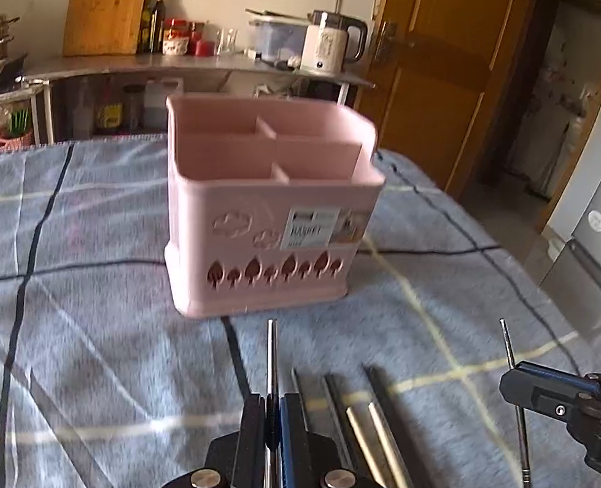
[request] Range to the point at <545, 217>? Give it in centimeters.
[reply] The depth is 254.0 cm.
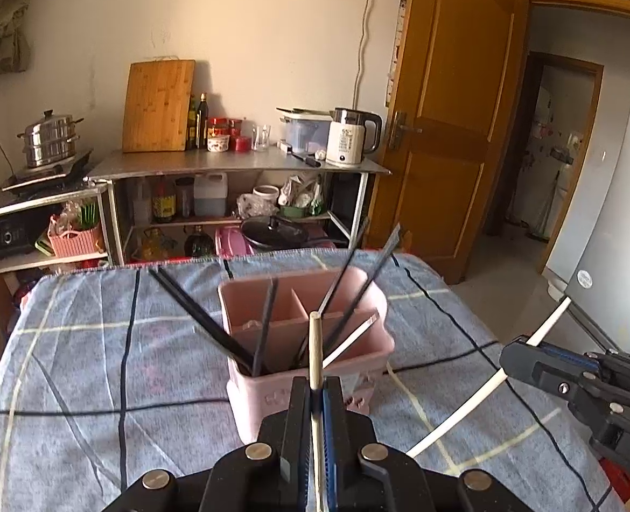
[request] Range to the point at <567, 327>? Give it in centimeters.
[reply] The depth is 80.5 cm.
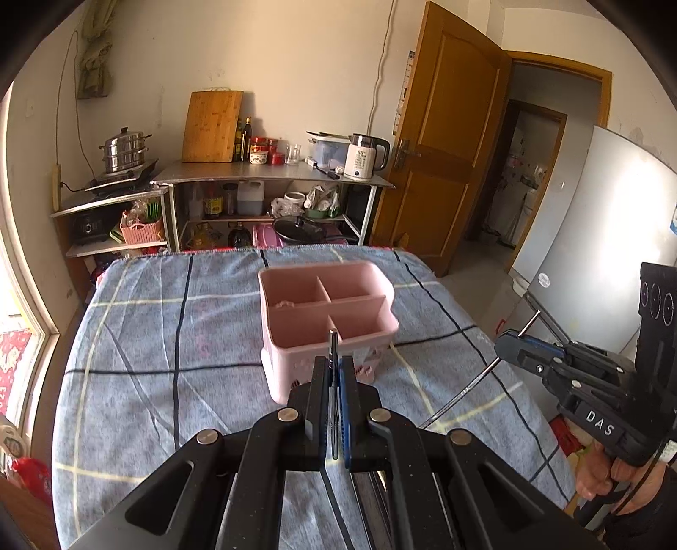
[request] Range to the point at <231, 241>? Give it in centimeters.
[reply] The depth is 156.2 cm.
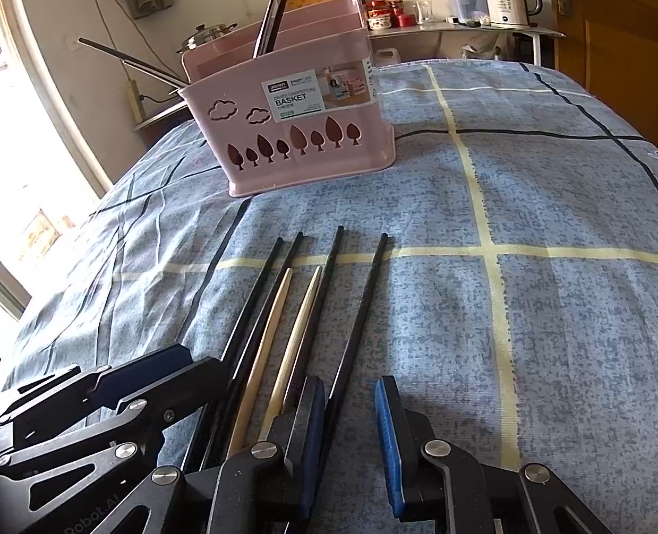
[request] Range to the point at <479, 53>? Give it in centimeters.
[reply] The depth is 109.0 cm.
